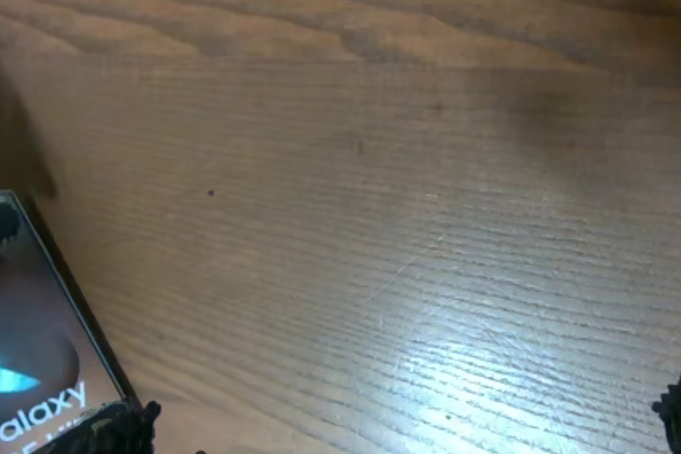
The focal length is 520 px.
Query: For the next grasp on the phone, shift left or shift right?
Result: left
Query: What's the forward offset of the phone from the fingertips along the tool axis?
Result: approx. 16 cm
